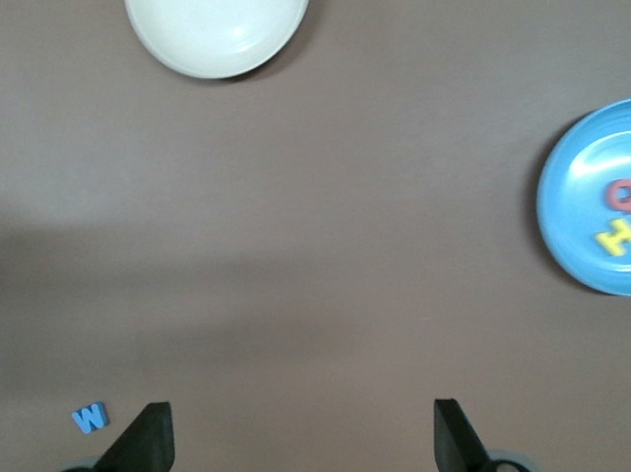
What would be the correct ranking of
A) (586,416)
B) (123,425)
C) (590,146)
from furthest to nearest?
1. (123,425)
2. (586,416)
3. (590,146)

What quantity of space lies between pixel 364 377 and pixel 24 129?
49.8 cm

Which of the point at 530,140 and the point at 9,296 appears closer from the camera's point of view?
the point at 530,140

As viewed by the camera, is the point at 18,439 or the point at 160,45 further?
the point at 18,439

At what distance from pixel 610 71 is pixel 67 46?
0.59m

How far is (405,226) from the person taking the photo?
0.49 metres

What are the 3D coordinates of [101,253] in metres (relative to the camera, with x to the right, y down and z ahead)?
(-0.256, 0.021, 0.541)

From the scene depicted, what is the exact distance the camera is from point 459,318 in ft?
1.59

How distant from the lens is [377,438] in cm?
51.3

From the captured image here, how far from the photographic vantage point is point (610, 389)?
18.43 inches

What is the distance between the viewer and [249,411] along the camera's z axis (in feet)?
1.75

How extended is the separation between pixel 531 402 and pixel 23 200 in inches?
25.30

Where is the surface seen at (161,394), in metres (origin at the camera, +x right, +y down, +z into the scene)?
(-0.188, 0.195, 0.547)

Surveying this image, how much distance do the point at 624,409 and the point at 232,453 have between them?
454 millimetres

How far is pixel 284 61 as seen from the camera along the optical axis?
1.606 feet

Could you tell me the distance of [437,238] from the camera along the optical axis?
1.579 ft

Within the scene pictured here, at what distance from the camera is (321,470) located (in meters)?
0.53

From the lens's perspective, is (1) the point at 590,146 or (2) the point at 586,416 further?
(2) the point at 586,416

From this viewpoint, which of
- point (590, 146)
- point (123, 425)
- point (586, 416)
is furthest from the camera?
point (123, 425)

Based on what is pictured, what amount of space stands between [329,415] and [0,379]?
1.396ft

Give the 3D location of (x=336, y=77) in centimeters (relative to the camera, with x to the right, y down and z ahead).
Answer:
(2.3, -17.1, 48.3)

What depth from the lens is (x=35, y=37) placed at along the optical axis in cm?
52.9

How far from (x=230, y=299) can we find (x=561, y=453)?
0.42 metres
